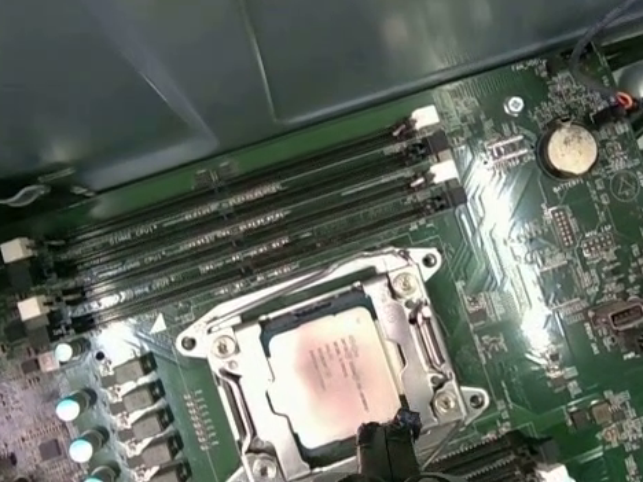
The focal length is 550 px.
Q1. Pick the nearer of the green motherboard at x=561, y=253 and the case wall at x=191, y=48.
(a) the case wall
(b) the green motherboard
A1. (a) the case wall

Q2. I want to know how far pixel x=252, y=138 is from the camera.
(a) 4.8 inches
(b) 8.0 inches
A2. (b) 8.0 inches

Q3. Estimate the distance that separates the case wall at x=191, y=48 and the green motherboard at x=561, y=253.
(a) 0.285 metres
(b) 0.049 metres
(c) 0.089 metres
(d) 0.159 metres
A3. (d) 0.159 metres

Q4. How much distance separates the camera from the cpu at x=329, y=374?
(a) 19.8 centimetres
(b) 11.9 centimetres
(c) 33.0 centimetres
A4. (a) 19.8 centimetres

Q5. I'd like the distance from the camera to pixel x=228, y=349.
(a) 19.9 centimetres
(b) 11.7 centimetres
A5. (a) 19.9 centimetres

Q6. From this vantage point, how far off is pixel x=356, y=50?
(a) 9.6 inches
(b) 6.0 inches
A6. (b) 6.0 inches

